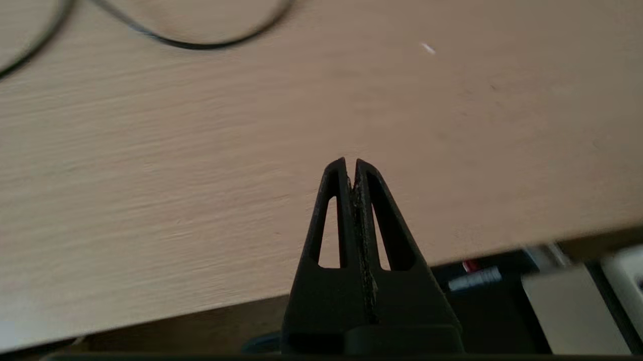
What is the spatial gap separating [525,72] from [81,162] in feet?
1.192

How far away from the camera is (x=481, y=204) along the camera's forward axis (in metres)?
0.244

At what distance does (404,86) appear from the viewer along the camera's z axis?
0.267m

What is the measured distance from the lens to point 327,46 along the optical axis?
277mm

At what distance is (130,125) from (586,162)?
358 millimetres

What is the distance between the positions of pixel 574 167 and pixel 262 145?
24.2cm

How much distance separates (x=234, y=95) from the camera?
26.8 centimetres

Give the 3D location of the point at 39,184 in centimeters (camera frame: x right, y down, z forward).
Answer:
(-21.5, 0.3, 24.8)

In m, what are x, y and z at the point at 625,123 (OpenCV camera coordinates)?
(0.240, -0.045, 0.256)

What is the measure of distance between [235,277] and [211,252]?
25mm

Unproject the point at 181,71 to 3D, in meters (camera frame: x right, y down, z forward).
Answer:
(-0.116, -0.091, 0.273)

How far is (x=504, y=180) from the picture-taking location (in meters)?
0.250

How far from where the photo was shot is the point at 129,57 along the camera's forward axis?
0.903ft

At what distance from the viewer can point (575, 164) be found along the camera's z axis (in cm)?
25.0

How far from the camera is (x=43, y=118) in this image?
0.260 m

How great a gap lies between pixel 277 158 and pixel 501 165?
0.174 m

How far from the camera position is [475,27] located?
0.915 ft

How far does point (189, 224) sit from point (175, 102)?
0.101m
